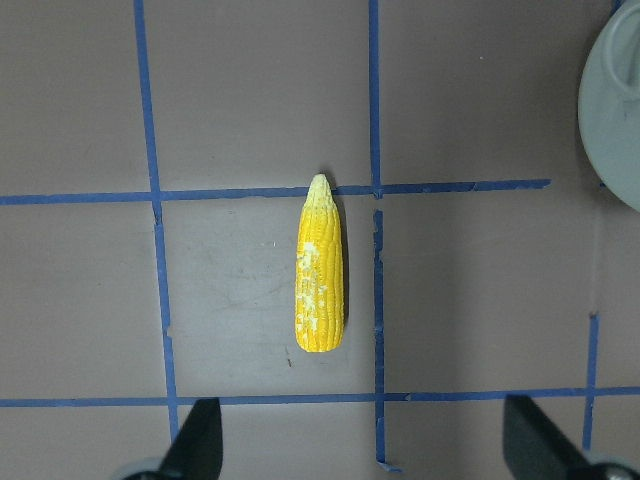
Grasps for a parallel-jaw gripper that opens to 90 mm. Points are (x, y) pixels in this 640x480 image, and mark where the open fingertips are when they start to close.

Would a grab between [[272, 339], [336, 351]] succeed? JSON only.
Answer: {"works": false, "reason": "slips"}

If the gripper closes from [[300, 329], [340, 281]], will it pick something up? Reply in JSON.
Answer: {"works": false, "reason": "too_narrow"}

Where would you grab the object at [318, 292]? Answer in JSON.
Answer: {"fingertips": [[287, 260], [351, 261]]}

